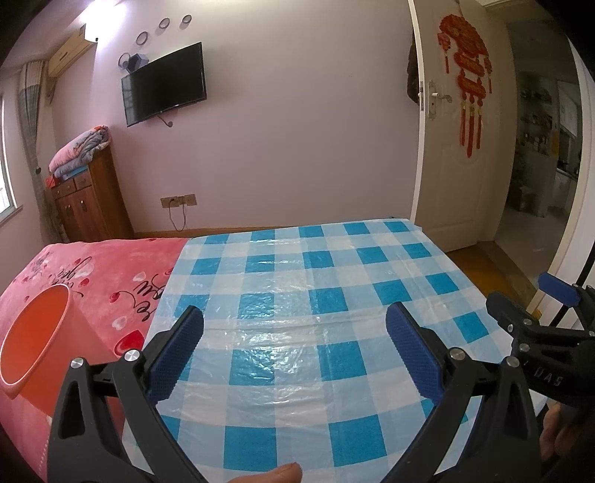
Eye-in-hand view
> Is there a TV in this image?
Yes
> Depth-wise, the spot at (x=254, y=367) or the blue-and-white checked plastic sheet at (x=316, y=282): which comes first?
Closer: the spot at (x=254, y=367)
